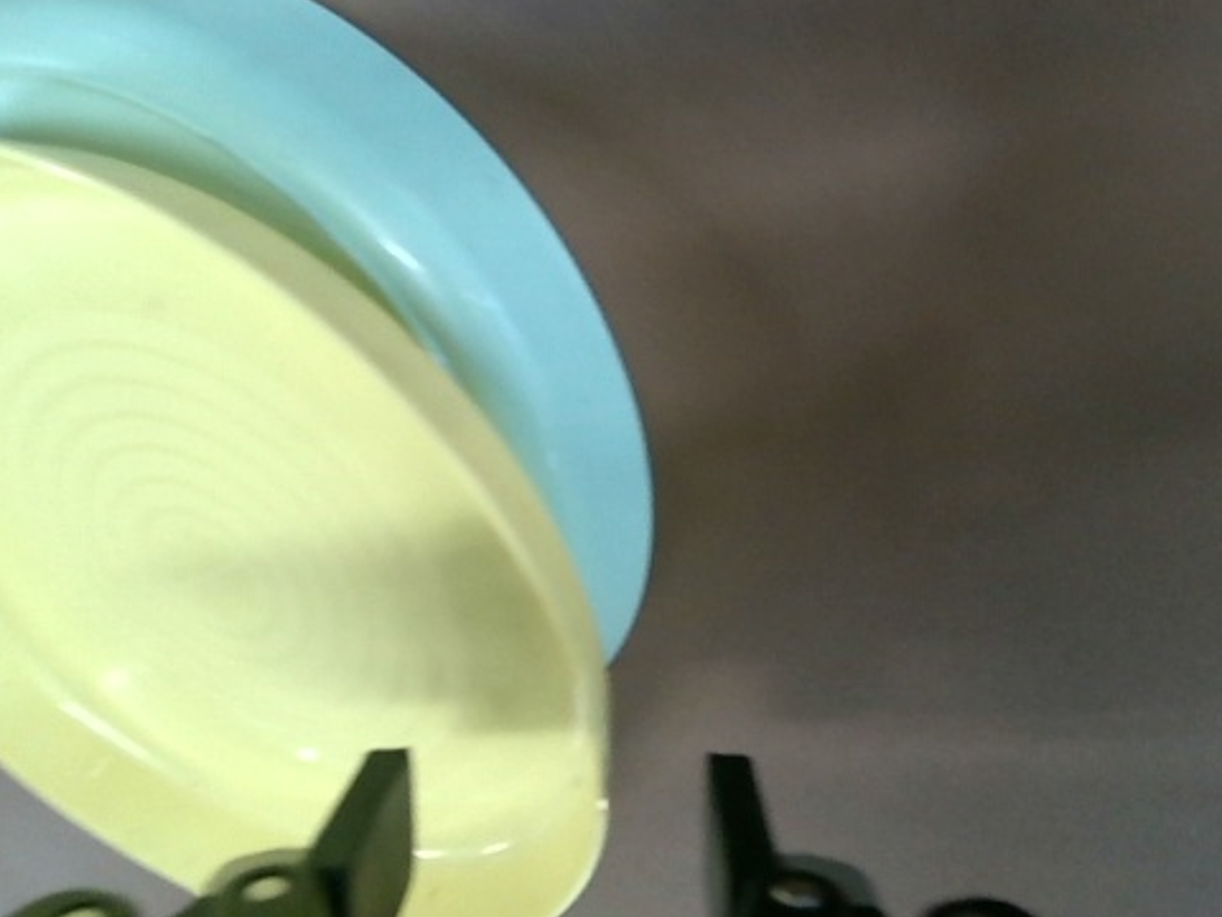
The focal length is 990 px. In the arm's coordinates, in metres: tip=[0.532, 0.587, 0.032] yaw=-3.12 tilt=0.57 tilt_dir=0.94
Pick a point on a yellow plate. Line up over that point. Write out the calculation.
Yellow plate: pixel (154, 500)
Spot straight below the gripper: (594, 744)
Offset right in the image ≈ -0.092 m
Offset up in the image ≈ 0.028 m
Image right, in the arm's axes = (cos(yaw), sin(yaw)) = (cos(-3.12), sin(-3.12)) = (-1.000, -0.022)
Image up, in the arm's axes = (-sin(yaw), cos(yaw)) = (0.022, -1.000)
Move = offset right × image right + offset up × image up = -0.092 × (-1.000, -0.022) + 0.028 × (0.022, -1.000) = (0.093, -0.026) m
Goal = tip + move = (0.532, 0.587) + (0.093, -0.026) = (0.625, 0.561) m
Distance to move = √(0.093² + (-0.026)²) = 0.097 m
Lined up to begin with (within 0.02 m)? 0.097 ≥ 0.02, so no
